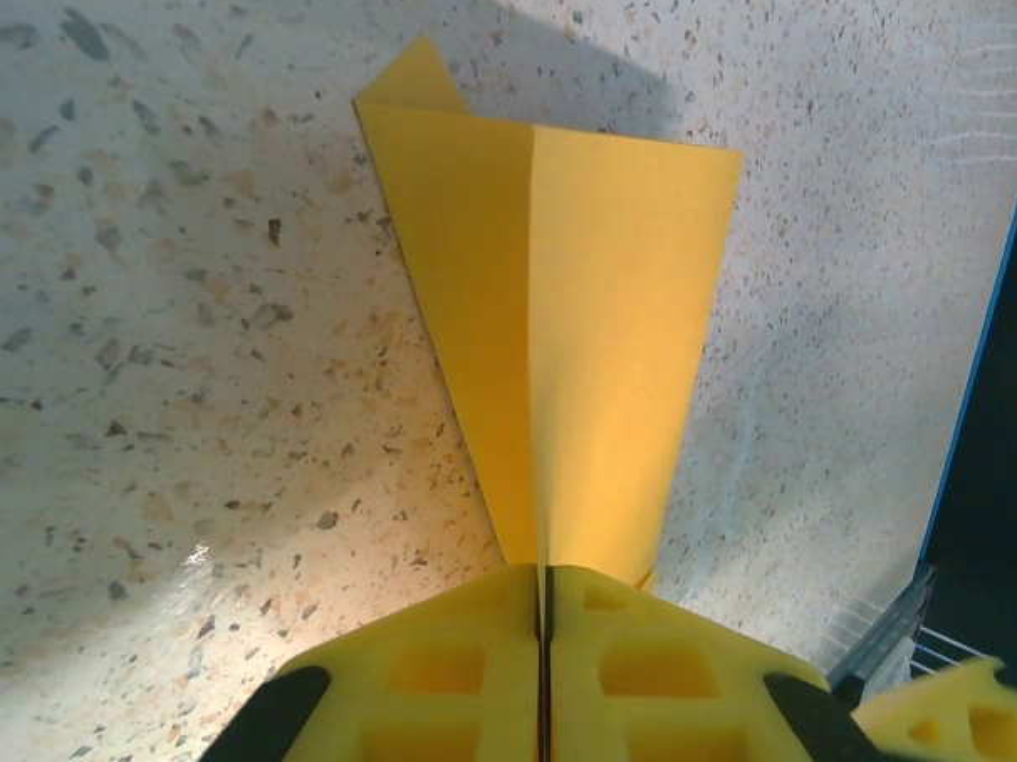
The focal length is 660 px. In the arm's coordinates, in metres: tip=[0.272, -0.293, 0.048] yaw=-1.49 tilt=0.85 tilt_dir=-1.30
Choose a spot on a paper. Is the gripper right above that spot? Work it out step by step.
Paper: at (561, 249)
Going straight down, the gripper lands at: (389, 502)
Error right in the picture ≈ 0.038 m
Error up in the picture ≈ 0.041 m
Picture right, in the arm's axes = (cos(yaw), sin(yaw)) = (cos(-1.49), sin(-1.49)) = (0.081, -0.997)
Picture up, in the arm's axes = (-sin(yaw), cos(yaw)) = (0.997, 0.081)
Move = error right × picture right + error up × picture up = 0.038 × (0.081, -0.997) + 0.041 × (0.997, 0.081) = (0.044, -0.035) m
New position = tip + move = (0.272, -0.293) + (0.044, -0.035) = (0.316, -0.328) m
Length of the move = √(0.044² + (-0.035)²) = 0.056 m
Lined up (within 0.02 m)? 0.056 ≥ 0.02, so no
